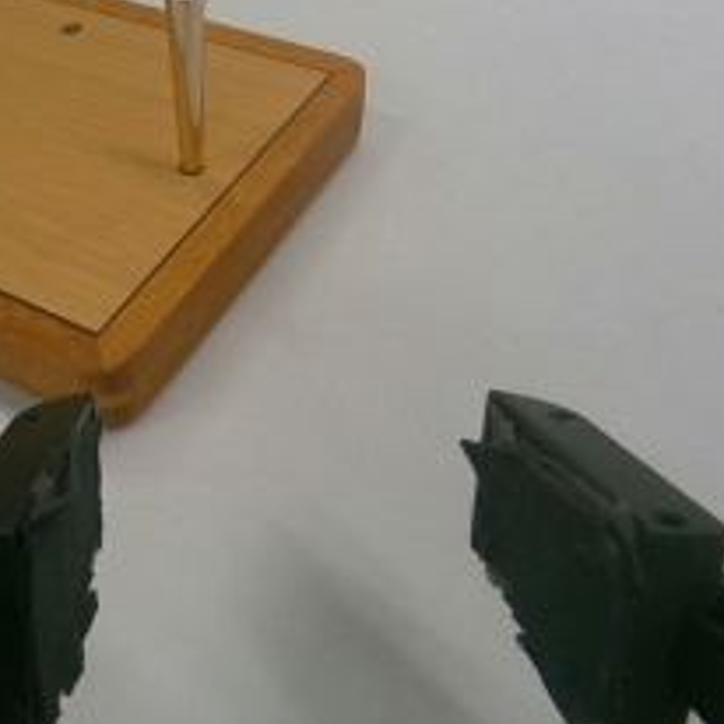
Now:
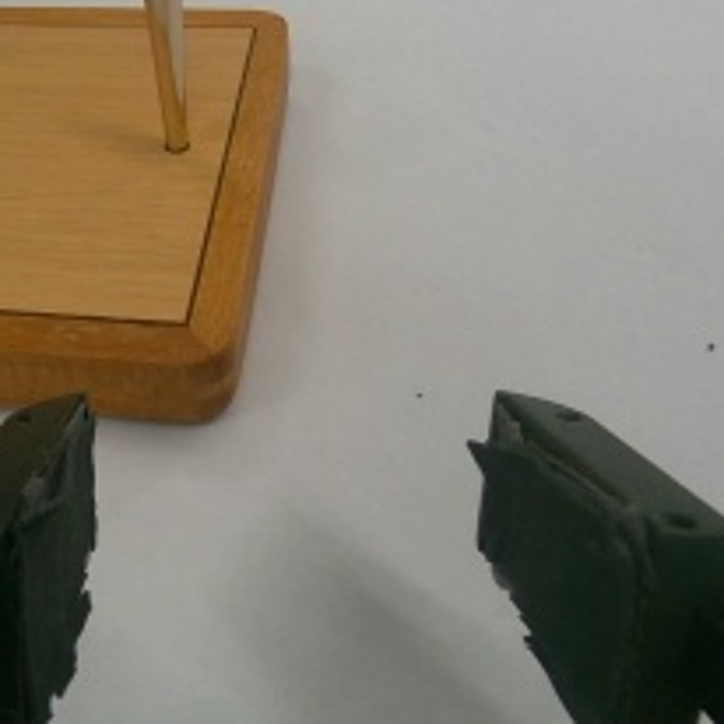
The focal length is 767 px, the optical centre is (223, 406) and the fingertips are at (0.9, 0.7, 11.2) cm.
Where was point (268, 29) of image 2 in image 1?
[344, 78]
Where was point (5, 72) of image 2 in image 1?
[91, 60]
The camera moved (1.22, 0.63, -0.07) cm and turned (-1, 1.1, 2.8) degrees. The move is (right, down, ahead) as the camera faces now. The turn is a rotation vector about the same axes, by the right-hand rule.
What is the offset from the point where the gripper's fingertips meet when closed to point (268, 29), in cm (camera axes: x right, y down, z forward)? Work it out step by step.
Same point in image 1: (344, 78)
Lens distortion: small
With the camera's turn undone = (344, 78) rotated by (1, -1.1, -2.8) degrees = (313, 58)
Parallax in x = 313 - 268 = 45 px
Pixels from centre = 313 - 223 = 90 px
Depth = (focal length * move right - pixels from centre * move ahead) / parallax = (767 * 1.22 - 90 * (-0.07)) / 45 = (935.74 - (-6.3)) / 45 = 942.04 / 45 = 20.9 cm
Right of the camera = (x - centre x) * depth / focal length = (268 - 223) * 20.9 / 767 = 1.2 cm
Down from the camera = (y - centre y) * depth / focal length = (29 - 406) * 20.9 / 767 = -10.3 cm
Offset = (right, down, depth) - fingertips = (1.2, -10.3, 20.9) - (0.9, 0.7, 11.2) = (0.3, -11.0, 9.7) cm
Between the fingers? no
